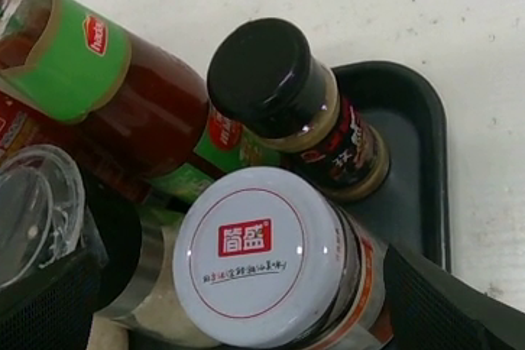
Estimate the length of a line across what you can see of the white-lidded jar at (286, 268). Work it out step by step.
Actual size ≈ 5.5 cm
Endpoints: (274, 349), (301, 180)
Size in pixels = √((301 − 274)² + (349 − 180)²) = 171 px
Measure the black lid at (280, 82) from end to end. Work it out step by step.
Actual size ≈ 4.4 cm
Endpoints: (219, 46), (321, 106)
Size in pixels = √((321 − 219)² + (106 − 46)²) = 118 px
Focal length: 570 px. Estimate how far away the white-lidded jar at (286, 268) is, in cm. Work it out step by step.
Distance from the camera = focal length × actual size ÷ size in pixels = 570 × 5.5 ÷ 171 = 18.3 cm
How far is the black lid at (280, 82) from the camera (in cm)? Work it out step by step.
Distance from the camera = focal length × actual size ÷ size in pixels = 570 × 4.4 ÷ 118 = 21.3 cm
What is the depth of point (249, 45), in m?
0.208
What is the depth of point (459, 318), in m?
0.094
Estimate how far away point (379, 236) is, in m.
0.272
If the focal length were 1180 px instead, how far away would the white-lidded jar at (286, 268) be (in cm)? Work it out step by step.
Distance from the camera = focal length × actual size ÷ size in pixels = 1180 × 5.5 ÷ 171 = 38.0 cm
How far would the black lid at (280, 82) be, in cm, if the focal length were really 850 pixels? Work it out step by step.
Distance from the camera = focal length × actual size ÷ size in pixels = 850 × 4.4 ÷ 118 = 31.7 cm
